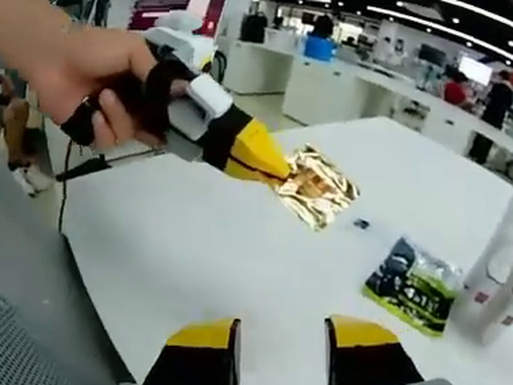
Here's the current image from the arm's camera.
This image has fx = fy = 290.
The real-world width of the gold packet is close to 2.1 in.
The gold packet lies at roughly 8.7 in from the camera.
